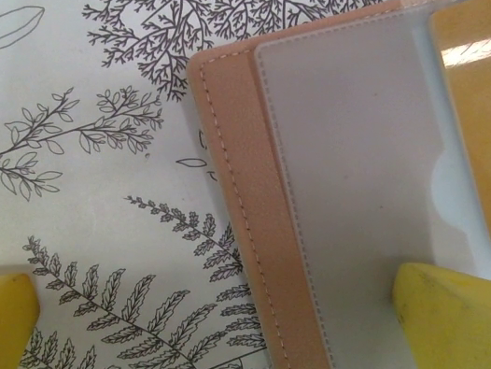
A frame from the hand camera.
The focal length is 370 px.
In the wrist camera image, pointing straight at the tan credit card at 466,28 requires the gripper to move up.
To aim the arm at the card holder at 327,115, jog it 3.1 centimeters right and 3.9 centimeters up.
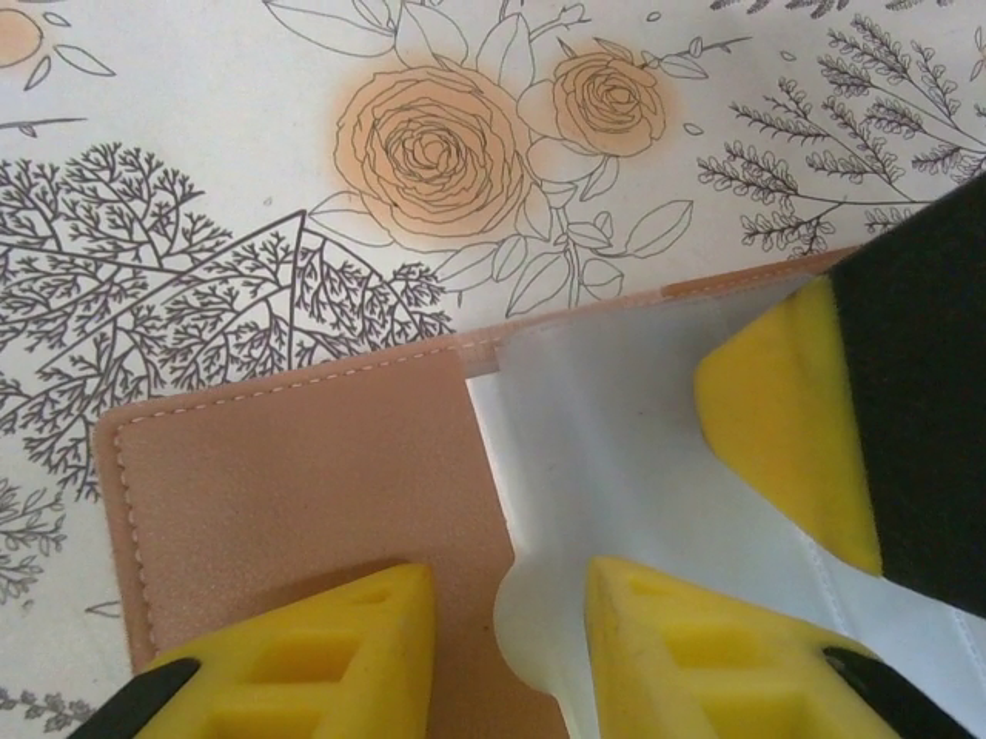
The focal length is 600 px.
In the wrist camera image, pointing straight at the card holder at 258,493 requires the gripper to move up.
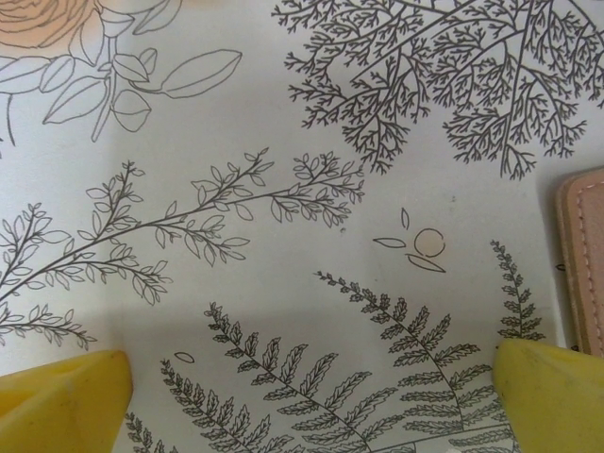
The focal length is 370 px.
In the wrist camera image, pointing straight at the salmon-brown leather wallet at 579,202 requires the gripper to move up.
